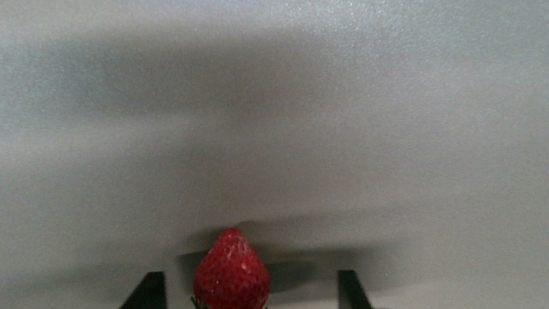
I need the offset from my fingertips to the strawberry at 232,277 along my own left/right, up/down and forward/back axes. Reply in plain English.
The move that takes the tool tip to the strawberry at 232,277, in its own frame, is 0.006 m to the left, 0.015 m up and 0.026 m back.
